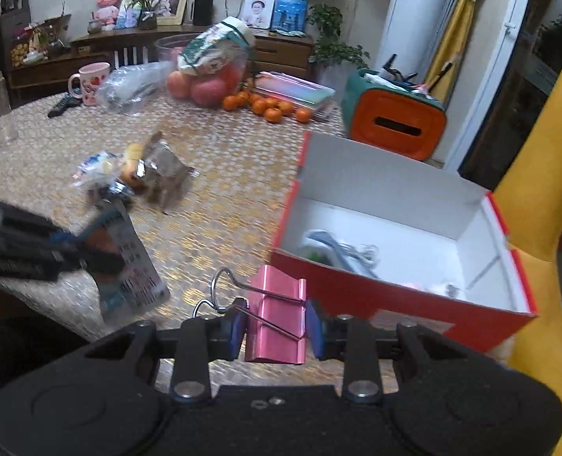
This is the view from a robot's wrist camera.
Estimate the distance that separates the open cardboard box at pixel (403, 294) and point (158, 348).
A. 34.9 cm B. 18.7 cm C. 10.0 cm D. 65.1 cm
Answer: B. 18.7 cm
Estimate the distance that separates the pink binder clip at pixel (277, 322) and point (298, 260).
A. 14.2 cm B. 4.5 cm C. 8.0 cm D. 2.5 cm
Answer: C. 8.0 cm
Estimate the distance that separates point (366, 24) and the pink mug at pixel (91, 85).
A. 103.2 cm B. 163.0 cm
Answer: B. 163.0 cm
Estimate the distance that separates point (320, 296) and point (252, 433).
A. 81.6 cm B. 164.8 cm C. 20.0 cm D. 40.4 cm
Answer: C. 20.0 cm
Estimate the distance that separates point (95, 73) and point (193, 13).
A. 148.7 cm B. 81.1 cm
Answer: A. 148.7 cm
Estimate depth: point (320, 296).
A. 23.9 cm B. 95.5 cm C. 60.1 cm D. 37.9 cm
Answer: A. 23.9 cm
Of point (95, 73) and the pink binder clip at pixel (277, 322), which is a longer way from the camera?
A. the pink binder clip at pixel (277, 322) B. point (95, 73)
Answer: B. point (95, 73)
